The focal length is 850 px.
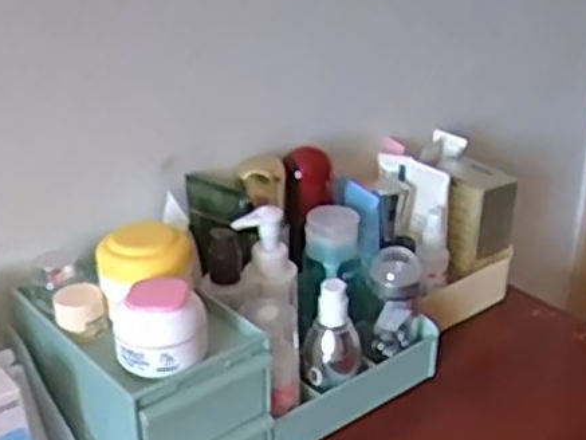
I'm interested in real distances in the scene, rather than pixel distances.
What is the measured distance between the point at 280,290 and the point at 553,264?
0.679 metres

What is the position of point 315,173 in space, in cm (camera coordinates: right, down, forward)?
(1.9, -3.9, 72.9)

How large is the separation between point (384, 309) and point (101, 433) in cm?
24.1

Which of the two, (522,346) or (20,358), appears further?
(522,346)

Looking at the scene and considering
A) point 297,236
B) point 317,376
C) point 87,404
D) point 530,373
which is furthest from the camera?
point 530,373

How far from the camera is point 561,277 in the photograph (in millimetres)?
1225

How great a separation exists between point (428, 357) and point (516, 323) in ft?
0.448

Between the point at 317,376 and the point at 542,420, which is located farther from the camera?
the point at 542,420

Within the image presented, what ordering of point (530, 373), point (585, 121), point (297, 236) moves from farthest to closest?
point (585, 121), point (530, 373), point (297, 236)

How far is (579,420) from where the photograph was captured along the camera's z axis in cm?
80.0

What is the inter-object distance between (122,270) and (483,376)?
405mm

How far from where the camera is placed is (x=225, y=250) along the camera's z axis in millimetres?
627

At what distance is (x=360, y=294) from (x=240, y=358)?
16.9cm

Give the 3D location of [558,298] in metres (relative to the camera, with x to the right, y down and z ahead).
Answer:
(0.396, 0.117, 1.266)

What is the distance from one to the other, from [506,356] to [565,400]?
0.222 ft

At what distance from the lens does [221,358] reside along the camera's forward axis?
0.562 m

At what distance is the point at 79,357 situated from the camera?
0.566 meters

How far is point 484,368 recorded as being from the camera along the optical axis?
819 millimetres

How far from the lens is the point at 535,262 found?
4.044 feet

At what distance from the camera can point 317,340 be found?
0.646m

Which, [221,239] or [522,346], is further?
[522,346]

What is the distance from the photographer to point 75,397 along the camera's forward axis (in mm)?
590

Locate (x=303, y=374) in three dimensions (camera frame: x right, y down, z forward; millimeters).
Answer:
(8, 119, 650)
